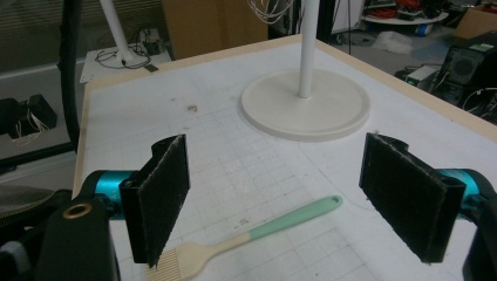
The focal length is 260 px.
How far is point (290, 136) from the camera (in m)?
0.352
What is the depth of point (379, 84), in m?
0.460
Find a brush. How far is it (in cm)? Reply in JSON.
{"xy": [183, 260], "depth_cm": 22.7}
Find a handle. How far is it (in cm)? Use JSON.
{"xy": [326, 204], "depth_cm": 26.4}
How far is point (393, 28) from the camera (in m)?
2.562
